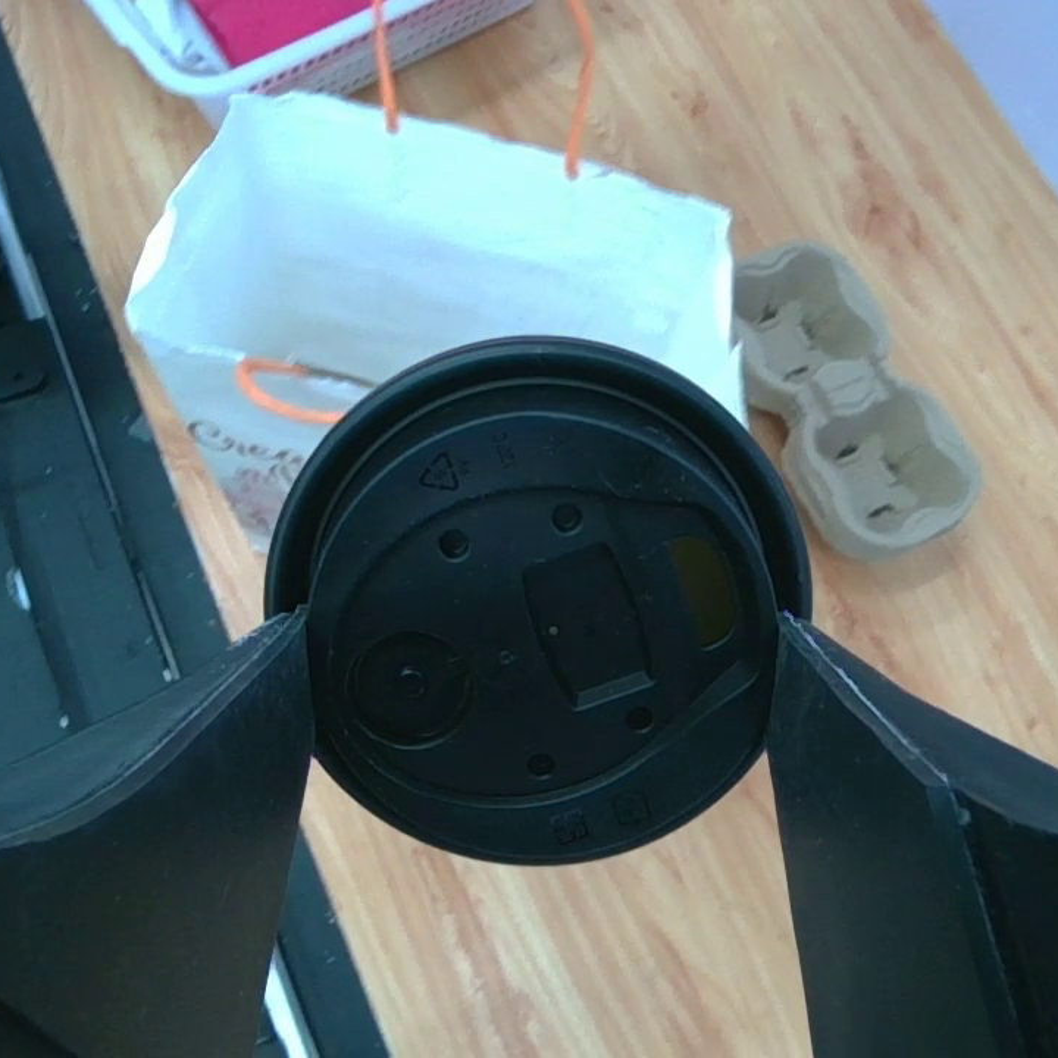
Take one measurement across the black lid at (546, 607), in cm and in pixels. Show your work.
Actual size ~ 8.2 cm
Edge pixels: (457, 349), (630, 848)
Size in pixels = sqrt((630 - 457)**2 + (848 - 349)**2) = 528 px
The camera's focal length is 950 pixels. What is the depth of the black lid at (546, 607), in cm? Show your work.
Distance from the camera = focal length * actual size / size in pixels = 950 * 8.2 / 528 = 14.8 cm
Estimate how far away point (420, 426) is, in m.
0.141
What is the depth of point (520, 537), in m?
0.140
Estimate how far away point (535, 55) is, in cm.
73.5
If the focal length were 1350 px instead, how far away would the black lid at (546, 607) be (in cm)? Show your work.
Distance from the camera = focal length * actual size / size in pixels = 1350 * 8.2 / 528 = 21.0 cm
